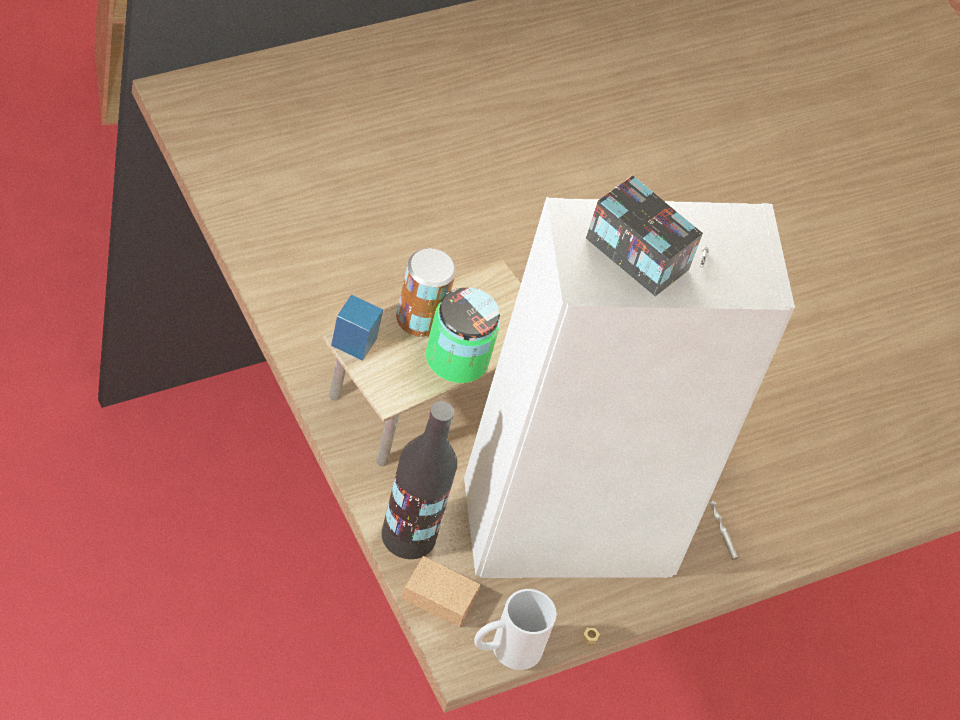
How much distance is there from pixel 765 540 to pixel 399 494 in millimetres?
557

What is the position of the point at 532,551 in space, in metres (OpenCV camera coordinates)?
(0.071, 0.257, 3.305)

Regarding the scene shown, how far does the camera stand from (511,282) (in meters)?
3.47

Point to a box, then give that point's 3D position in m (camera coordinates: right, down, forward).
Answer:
(643, 235), at (0.189, -0.144, 2.846)

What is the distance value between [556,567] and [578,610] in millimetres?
65

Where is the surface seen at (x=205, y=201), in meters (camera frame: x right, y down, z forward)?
(-0.408, -0.235, 3.654)

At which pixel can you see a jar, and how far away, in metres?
(463, 335), 3.267 metres

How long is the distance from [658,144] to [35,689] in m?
1.38

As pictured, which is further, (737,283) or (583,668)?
(583,668)

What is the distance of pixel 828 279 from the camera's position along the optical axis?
12.361ft

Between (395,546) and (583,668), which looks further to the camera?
(583,668)

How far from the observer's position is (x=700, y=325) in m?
2.92

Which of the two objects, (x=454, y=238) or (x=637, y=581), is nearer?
(x=637, y=581)

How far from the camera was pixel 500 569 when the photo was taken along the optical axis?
333.5cm

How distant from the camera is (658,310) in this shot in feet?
9.47

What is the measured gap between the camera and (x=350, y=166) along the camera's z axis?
3741mm

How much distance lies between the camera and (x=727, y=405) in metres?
3.06

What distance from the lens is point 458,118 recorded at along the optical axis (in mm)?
3836

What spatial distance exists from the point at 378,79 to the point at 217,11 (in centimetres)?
28.4
